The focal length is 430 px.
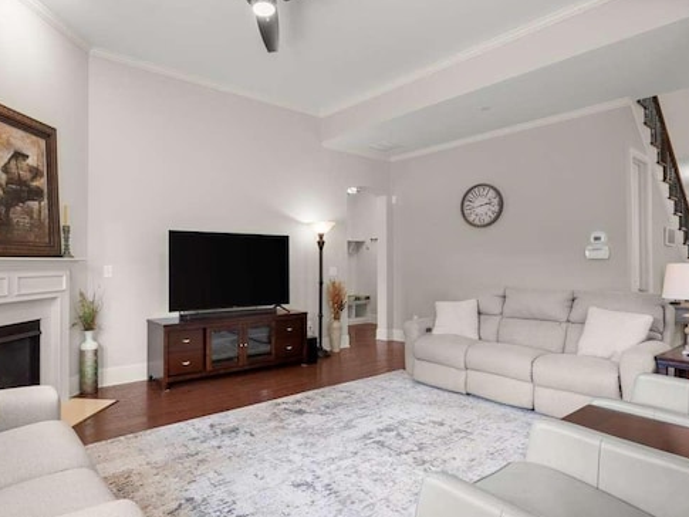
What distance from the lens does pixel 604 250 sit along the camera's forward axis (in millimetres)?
4846

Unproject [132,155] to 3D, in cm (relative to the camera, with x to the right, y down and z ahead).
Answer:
(-210, -102, 408)

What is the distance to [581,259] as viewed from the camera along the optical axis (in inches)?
198

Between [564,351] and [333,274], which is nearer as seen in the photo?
[564,351]

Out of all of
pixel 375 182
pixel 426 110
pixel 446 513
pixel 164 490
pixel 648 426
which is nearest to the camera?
pixel 446 513

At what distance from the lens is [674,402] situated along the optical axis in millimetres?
2189

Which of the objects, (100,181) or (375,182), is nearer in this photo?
(100,181)

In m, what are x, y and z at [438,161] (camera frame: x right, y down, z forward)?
(1.28, -1.36, 6.22)

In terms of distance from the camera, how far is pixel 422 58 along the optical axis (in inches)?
168

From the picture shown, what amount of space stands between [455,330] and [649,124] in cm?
330

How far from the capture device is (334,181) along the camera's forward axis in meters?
5.96

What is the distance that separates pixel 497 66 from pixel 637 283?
278cm

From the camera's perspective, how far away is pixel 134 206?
13.4 feet

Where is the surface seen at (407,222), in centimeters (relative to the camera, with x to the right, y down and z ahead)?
(91, -54, 661)

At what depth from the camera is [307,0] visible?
10.7 feet

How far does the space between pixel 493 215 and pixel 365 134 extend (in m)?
1.91

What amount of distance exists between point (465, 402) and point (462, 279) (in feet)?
8.15

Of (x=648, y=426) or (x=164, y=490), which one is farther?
(x=164, y=490)

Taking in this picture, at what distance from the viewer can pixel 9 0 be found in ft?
9.46

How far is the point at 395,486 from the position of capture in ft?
7.67

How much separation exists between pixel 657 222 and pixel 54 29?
258 inches

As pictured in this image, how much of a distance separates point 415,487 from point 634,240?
3.86 meters

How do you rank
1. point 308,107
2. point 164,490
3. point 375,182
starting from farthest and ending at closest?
point 375,182
point 308,107
point 164,490
